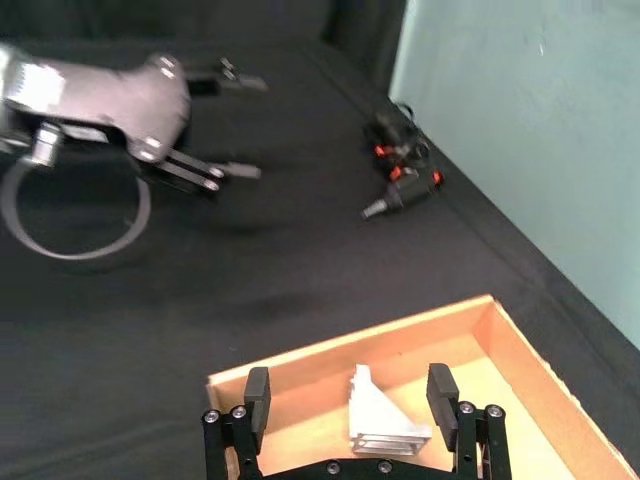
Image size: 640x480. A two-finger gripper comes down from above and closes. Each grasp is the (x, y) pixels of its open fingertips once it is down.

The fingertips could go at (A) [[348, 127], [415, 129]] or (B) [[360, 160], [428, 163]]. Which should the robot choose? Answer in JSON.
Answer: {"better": "B", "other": "off_balance"}

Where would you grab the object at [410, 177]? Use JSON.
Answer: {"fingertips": [[367, 161], [442, 167]]}

